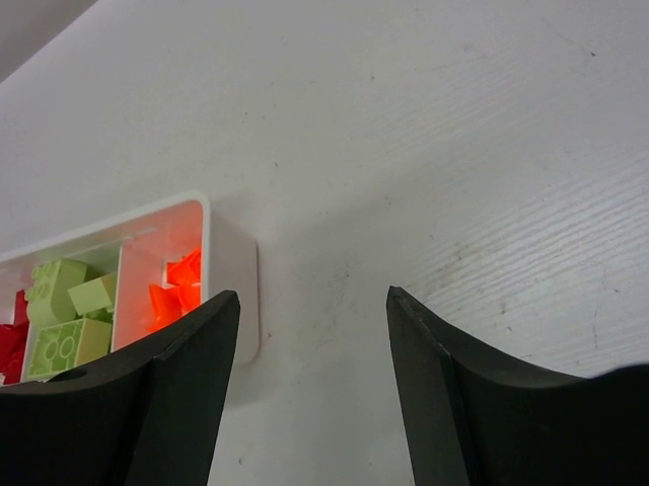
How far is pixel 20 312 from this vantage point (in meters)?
0.328

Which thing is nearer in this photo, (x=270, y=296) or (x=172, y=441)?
(x=172, y=441)

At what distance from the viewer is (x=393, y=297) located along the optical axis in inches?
5.34

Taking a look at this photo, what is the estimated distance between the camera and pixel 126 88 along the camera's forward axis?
0.388 metres

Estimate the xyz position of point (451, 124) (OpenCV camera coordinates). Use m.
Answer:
(0.073, -0.071, 0.233)

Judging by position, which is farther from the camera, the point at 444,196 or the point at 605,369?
the point at 444,196

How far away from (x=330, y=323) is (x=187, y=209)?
0.104m

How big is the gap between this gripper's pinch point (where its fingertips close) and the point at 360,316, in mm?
81

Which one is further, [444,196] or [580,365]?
[444,196]

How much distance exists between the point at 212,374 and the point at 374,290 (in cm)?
12.6

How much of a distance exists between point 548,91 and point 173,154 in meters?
0.272

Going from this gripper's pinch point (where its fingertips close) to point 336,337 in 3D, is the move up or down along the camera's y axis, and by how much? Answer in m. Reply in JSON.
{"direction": "down", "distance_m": 0.033}

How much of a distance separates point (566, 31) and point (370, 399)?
8.95 inches

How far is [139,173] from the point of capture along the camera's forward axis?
34.2 cm

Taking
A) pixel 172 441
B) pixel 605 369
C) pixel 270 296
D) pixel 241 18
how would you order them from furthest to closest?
pixel 241 18, pixel 270 296, pixel 605 369, pixel 172 441

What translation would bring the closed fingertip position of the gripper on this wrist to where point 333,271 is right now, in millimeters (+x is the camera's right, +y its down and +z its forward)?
(9, -4, 89)

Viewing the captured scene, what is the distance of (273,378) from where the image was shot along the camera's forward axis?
0.236 meters

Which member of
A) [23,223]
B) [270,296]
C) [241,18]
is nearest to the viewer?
[270,296]

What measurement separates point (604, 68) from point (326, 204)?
0.166m

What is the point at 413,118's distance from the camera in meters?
0.245

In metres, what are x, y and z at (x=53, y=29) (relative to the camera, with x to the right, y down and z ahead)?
(-0.339, -0.269, 0.492)

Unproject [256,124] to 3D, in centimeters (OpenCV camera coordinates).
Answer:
(-5.3, -9.1, 29.9)

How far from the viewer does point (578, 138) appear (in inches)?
7.92

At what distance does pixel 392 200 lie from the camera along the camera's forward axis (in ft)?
0.771

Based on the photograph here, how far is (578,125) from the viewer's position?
203 mm

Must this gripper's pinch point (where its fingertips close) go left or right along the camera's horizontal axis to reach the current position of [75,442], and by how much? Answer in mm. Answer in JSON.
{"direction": "left", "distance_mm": 30}

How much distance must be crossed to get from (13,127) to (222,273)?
433mm
